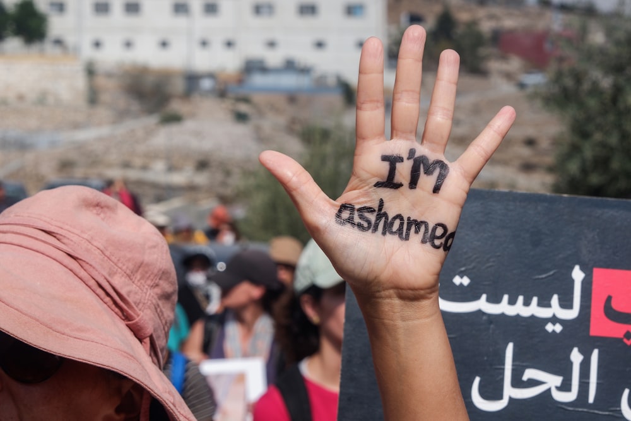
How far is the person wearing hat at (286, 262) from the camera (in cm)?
526.2
